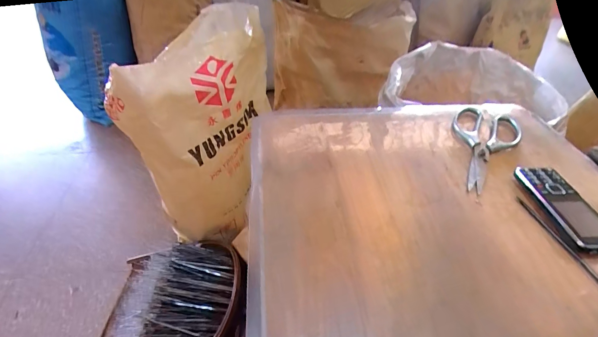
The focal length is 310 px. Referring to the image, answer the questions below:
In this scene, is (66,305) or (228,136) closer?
(228,136)

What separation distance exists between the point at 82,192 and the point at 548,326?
152.8 centimetres

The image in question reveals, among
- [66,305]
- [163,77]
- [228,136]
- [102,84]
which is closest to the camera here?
[163,77]

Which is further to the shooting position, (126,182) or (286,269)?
(126,182)

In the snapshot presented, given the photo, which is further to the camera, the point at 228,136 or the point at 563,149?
the point at 228,136

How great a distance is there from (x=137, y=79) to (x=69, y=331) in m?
0.72

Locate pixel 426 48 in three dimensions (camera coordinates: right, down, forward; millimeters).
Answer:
(322, -303, 796)

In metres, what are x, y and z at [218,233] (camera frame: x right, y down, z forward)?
(-0.241, 0.195, 0.937)

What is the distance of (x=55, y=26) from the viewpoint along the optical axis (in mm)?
1509

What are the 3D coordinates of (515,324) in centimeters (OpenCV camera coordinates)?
(19.3, 13.8, 28.0)

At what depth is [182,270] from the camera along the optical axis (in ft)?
2.69

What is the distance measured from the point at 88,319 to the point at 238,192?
0.54 meters

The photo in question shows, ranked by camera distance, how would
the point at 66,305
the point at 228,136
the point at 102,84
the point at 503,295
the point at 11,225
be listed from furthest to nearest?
the point at 102,84
the point at 11,225
the point at 66,305
the point at 228,136
the point at 503,295

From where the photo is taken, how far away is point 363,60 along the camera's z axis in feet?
2.94

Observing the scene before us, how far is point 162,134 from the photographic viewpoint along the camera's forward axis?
67.4cm

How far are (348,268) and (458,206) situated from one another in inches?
6.64

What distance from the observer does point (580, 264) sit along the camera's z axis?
1.079 ft

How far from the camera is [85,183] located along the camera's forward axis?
1336 mm

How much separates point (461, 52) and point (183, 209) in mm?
857

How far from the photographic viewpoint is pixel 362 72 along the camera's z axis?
0.93 metres

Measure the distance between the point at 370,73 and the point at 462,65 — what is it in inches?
9.75

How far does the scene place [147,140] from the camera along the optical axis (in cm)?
69.3

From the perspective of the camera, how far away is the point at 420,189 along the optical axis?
403 mm
